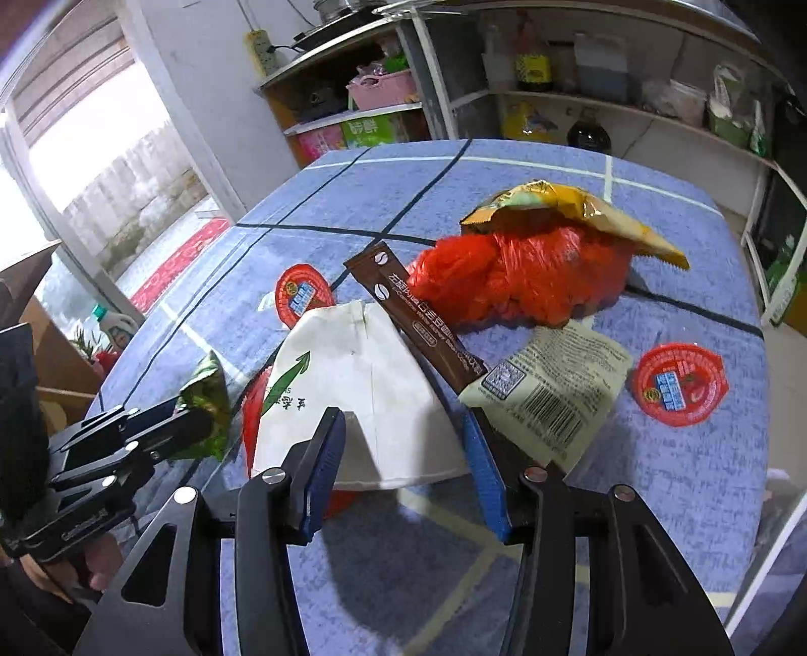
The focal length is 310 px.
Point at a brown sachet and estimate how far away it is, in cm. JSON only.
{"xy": [377, 269], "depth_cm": 14.1}
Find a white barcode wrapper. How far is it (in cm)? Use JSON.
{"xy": [556, 390], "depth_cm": 11.6}
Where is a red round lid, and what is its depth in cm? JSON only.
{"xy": [301, 290], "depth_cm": 18.5}
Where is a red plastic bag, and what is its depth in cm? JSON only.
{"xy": [561, 269], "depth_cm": 12.1}
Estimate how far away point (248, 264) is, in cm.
29.0
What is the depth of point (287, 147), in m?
1.05
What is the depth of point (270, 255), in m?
0.28
